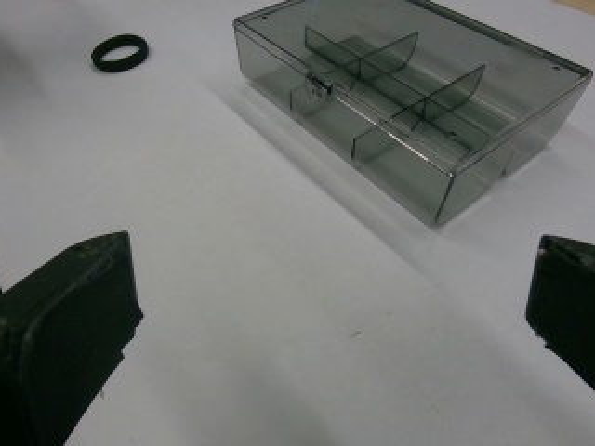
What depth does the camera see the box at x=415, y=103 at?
256 millimeters

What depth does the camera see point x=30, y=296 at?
61 millimeters

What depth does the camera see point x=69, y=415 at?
63 millimeters

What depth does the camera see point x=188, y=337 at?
181 millimeters

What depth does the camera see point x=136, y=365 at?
174 millimeters

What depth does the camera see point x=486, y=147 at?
192 millimeters

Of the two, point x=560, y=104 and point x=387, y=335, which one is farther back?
Point x=560, y=104

